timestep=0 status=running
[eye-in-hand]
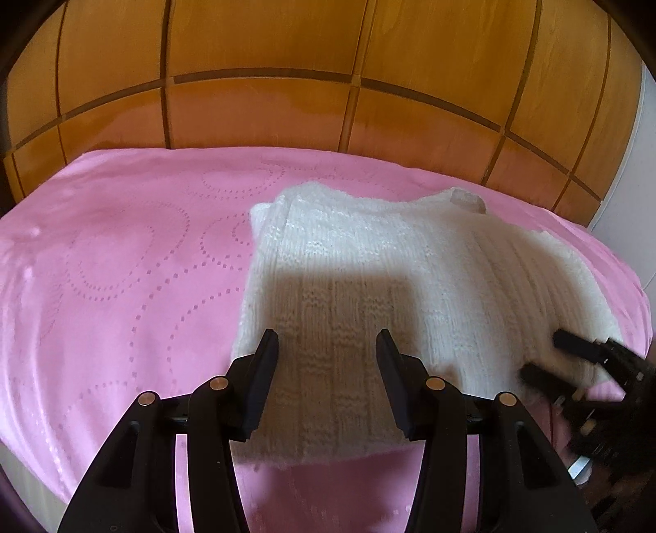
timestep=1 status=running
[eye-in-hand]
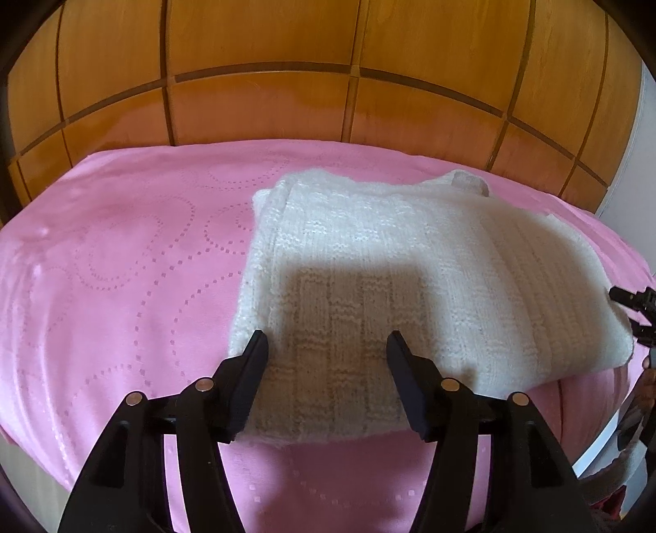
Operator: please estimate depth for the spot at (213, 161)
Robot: Around 36.3 centimeters.
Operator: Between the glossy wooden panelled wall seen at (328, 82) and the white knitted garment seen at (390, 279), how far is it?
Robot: Around 45.1 centimeters.
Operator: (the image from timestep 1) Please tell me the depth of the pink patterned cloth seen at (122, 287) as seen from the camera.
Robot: Around 17.5 centimeters.
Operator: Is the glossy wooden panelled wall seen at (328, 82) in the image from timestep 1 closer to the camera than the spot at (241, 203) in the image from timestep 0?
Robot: No.
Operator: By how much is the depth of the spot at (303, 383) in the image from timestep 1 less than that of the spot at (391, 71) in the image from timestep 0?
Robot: 25.7 centimeters.
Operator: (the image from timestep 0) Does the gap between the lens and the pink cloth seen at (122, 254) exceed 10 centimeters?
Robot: Yes.
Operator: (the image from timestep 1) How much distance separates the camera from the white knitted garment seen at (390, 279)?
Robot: Around 15.1 centimeters.
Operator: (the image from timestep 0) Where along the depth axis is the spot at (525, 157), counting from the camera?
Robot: Around 50.1 centimeters.
